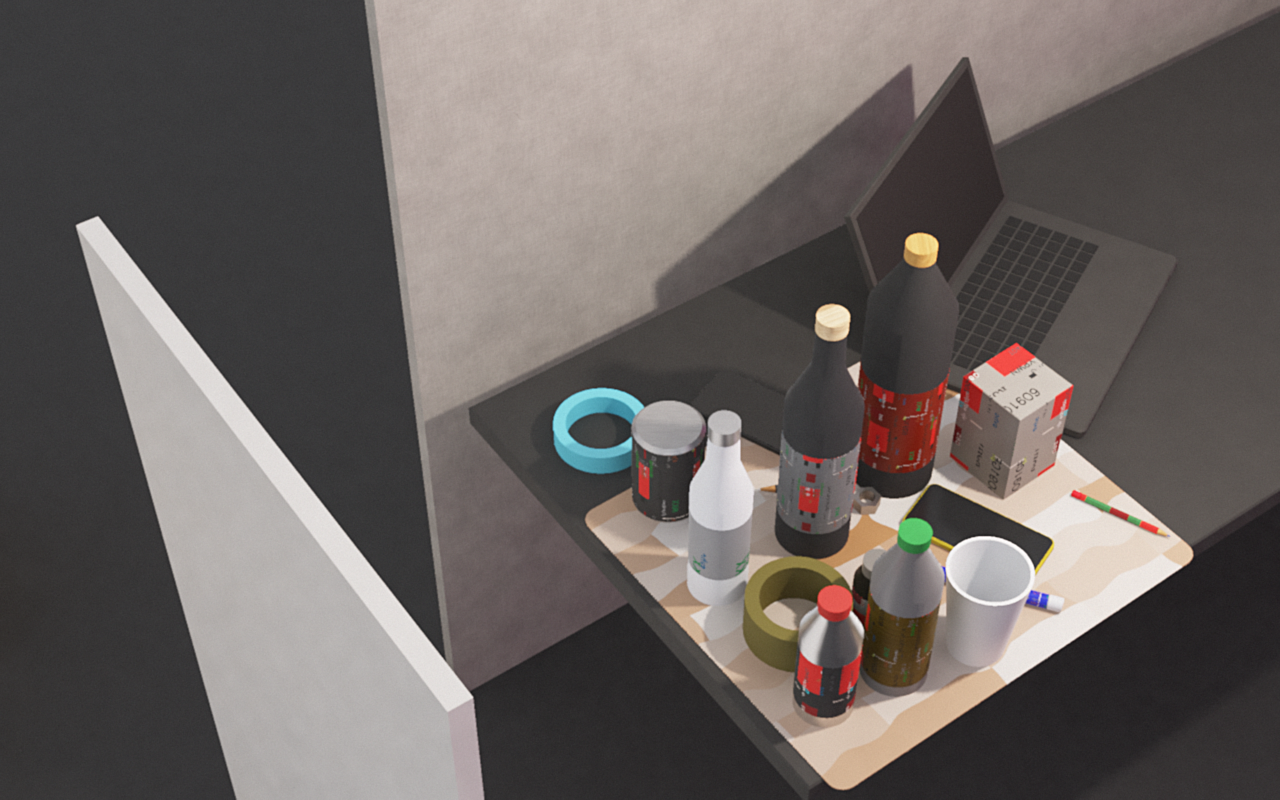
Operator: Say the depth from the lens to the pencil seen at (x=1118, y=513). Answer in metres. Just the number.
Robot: 1.95
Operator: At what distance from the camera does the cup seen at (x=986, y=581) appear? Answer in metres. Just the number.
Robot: 1.83
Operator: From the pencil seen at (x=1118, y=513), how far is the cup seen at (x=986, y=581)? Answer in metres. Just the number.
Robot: 0.21
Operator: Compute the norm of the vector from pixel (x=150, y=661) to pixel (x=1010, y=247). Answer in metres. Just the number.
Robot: 1.29
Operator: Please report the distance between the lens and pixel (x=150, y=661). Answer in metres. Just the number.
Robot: 2.62
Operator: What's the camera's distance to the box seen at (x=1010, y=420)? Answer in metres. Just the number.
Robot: 1.90
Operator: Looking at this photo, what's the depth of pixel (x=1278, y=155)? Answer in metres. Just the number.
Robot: 2.37
